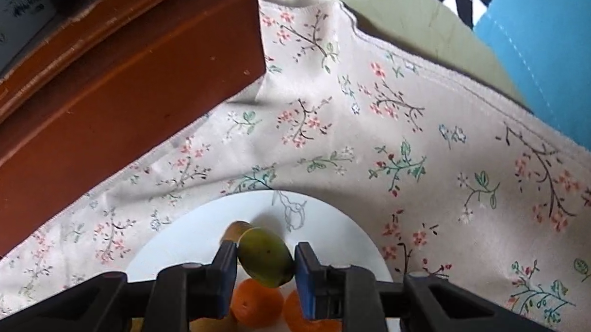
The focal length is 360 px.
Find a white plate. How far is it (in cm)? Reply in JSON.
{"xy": [296, 218], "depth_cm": 23.4}
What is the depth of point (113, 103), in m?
0.31
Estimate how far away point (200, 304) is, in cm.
9.6
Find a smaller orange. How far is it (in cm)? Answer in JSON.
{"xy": [310, 330], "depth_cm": 17.0}
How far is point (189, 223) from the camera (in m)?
0.27
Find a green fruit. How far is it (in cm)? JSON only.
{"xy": [264, 255], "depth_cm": 13.7}
